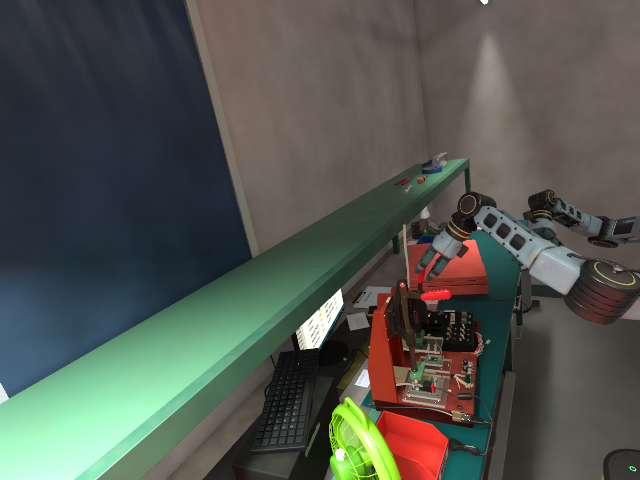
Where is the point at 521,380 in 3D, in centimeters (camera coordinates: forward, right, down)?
(200.2, 113.5, 79.1)

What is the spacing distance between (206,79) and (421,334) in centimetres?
96.7

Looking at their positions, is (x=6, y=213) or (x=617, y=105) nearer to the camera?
(x=6, y=213)

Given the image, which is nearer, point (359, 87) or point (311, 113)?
point (311, 113)

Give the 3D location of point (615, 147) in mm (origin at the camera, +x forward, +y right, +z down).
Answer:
(2238, 1860, -582)

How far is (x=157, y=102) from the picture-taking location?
893 mm

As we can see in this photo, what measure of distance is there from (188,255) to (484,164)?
2400 millimetres

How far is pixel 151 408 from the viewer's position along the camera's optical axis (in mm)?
540

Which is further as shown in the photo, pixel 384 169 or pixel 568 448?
pixel 384 169

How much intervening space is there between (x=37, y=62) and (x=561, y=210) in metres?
1.489

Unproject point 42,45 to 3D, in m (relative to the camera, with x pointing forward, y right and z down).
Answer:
(0.694, -0.542, -0.380)

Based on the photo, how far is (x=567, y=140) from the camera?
235.2cm

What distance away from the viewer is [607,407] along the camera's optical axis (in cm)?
173.8

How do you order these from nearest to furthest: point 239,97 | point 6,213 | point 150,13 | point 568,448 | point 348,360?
point 6,213
point 150,13
point 239,97
point 348,360
point 568,448

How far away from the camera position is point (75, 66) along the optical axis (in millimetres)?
736

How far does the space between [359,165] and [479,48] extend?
4.600 feet

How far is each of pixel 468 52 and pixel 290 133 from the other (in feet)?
5.989

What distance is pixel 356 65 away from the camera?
1.816 meters

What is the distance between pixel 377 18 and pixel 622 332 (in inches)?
95.24

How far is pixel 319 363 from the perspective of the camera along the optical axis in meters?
1.261

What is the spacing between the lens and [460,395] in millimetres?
926

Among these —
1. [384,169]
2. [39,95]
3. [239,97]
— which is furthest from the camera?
[384,169]

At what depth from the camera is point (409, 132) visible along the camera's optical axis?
2486 millimetres
